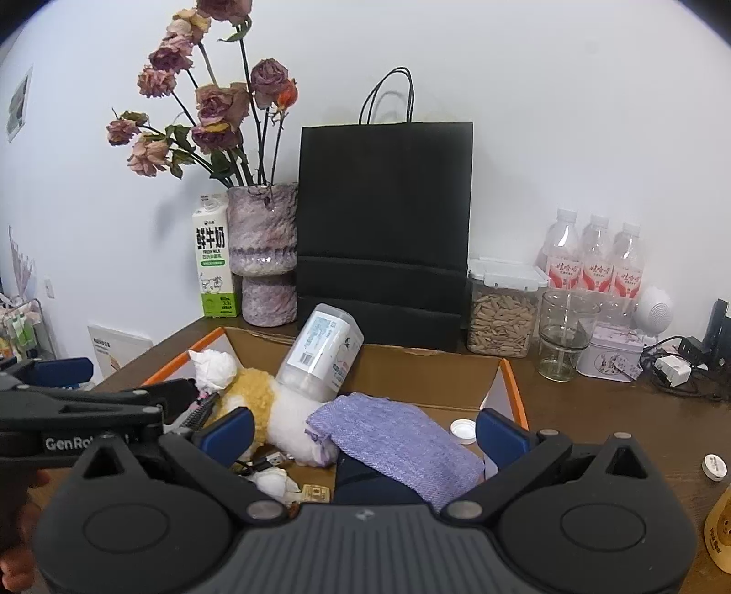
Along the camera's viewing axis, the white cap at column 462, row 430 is 318 mm out.
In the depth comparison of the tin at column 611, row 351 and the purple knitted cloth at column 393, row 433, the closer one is the purple knitted cloth.
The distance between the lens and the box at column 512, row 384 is 283 mm.
